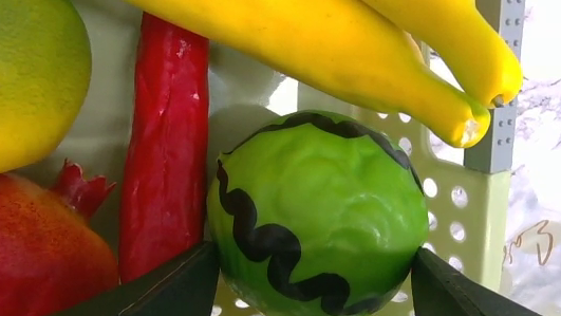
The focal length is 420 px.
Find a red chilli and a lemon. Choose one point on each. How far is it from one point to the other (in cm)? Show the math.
Red chilli: pixel (163, 149), depth ≈ 14.2 cm
Lemon: pixel (31, 64), depth ≈ 9.8 cm
Gap across the image ≈ 2.1 cm
Depth gap = 14.2 - 9.8 = 4.4 cm
Total distance = √(gap across the image² + depth gap²) = √(2.1² + 4.4²) = 4.9 cm
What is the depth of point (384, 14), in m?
0.106
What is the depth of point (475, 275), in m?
0.159
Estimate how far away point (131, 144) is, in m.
0.142
